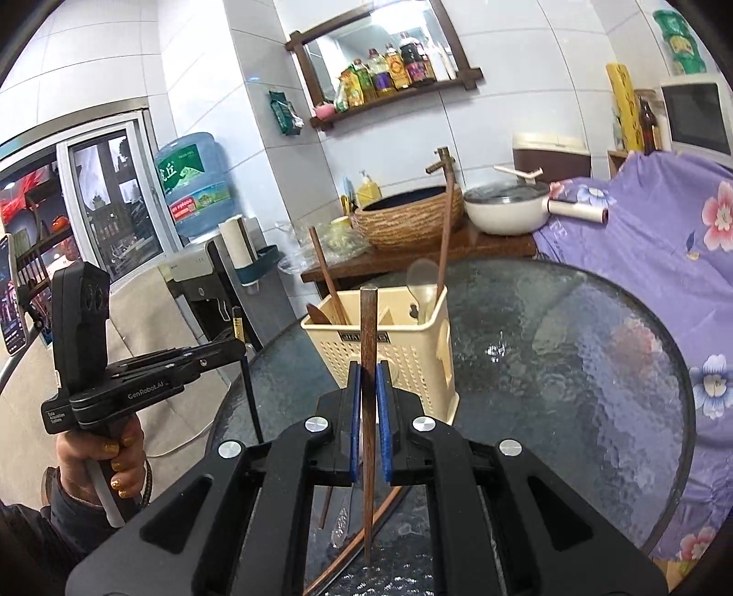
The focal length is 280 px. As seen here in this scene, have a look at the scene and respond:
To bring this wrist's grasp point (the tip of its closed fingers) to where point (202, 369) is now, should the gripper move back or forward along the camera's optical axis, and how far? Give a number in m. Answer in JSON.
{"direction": "forward", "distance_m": 0.047}

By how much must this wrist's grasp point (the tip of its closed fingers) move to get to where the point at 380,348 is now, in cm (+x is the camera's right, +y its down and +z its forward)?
(1.2, 1.2, 12.8)

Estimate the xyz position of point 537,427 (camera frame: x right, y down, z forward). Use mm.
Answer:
(190, 146, 247)

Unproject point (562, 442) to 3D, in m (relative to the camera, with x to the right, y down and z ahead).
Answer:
(0.208, 0.155, 0.214)

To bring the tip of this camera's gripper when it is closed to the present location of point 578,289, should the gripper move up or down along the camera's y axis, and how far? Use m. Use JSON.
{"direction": "up", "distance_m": 0.049}

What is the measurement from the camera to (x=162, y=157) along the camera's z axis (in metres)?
0.734

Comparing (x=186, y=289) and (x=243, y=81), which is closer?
(x=243, y=81)

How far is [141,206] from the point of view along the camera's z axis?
35.47 inches

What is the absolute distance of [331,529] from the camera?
21.3 cm

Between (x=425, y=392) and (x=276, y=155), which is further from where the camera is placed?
(x=276, y=155)

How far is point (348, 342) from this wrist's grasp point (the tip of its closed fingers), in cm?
14.3

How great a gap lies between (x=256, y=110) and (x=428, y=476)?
3.723 feet

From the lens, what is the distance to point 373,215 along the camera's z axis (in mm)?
855

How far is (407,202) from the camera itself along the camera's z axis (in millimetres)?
1118

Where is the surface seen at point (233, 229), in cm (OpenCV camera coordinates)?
(-43.4, -21.6, 83.5)

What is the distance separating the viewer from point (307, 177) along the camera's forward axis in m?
1.102

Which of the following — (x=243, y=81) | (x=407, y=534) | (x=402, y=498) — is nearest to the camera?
(x=407, y=534)

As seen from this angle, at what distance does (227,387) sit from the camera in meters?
1.197

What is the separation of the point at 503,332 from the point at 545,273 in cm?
22.7

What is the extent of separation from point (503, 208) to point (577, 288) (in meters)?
0.330

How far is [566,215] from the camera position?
1.992 ft

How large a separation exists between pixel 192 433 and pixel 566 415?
132.1 centimetres

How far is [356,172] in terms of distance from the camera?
1219mm

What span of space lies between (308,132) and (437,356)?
1223mm

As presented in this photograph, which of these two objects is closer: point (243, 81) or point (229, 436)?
point (229, 436)

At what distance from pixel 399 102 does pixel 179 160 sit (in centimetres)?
90.4

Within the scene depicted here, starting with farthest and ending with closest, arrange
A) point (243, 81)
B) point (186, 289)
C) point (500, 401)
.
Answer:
point (186, 289) → point (243, 81) → point (500, 401)
